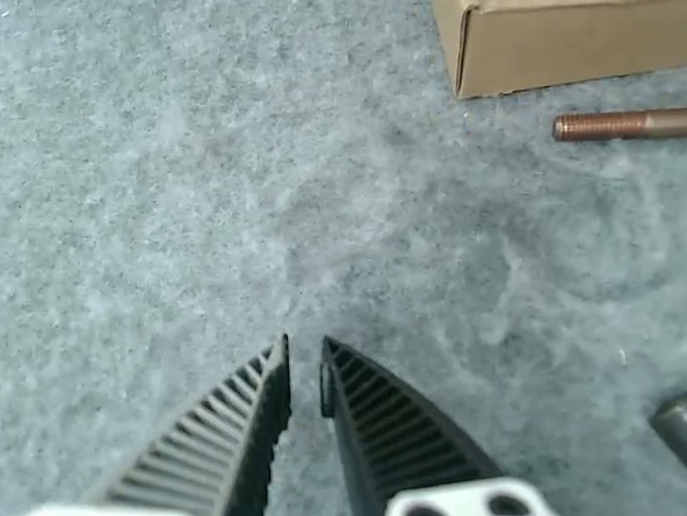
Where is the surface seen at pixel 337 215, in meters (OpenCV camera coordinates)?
(-0.002, -0.014, 0.173)

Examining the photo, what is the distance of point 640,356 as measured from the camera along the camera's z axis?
0.149 metres

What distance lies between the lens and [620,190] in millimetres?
165

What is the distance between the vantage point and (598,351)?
0.495 ft

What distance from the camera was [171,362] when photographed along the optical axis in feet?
0.552

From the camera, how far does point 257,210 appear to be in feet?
0.583

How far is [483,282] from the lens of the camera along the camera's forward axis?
0.160 meters

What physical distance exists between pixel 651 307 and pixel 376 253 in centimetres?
8.2

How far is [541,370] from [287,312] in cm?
7.9

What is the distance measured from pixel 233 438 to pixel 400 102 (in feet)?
0.434

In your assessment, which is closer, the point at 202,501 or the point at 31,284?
the point at 202,501

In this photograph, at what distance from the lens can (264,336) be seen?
0.167 m

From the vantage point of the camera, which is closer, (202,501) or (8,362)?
(202,501)

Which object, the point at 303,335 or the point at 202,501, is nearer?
the point at 202,501

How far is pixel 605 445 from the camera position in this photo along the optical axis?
0.143 meters

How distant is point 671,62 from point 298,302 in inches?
5.84

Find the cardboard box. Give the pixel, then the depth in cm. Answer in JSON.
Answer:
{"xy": [577, 34], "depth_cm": 17.0}

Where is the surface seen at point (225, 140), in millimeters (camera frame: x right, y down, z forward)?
(-42, -42, 188)
